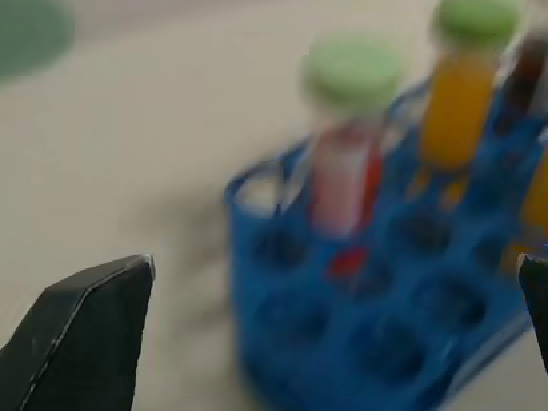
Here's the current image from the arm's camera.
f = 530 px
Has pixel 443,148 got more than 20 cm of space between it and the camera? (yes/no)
Yes.

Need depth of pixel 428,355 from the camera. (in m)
0.180 m.

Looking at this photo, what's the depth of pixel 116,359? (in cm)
8.2 cm.

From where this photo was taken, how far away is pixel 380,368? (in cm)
18.5 cm.

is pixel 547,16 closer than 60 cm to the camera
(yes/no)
Yes.

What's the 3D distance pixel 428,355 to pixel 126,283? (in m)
0.127 m.

